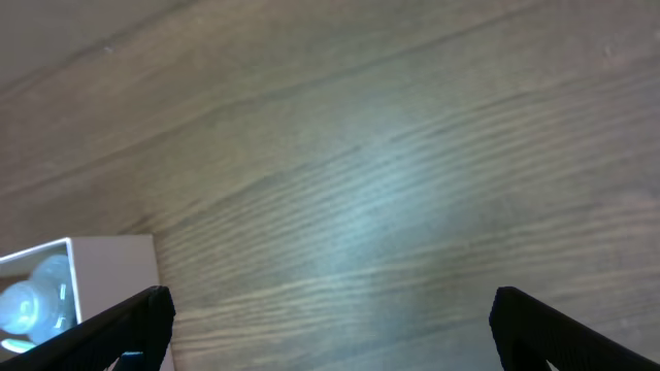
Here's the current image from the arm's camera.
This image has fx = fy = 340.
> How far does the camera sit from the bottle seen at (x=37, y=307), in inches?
10.7 inches.
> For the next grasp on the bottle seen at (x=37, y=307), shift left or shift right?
Left.
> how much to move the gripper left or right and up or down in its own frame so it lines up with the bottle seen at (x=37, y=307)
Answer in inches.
9.4 inches left; 5.3 inches down.
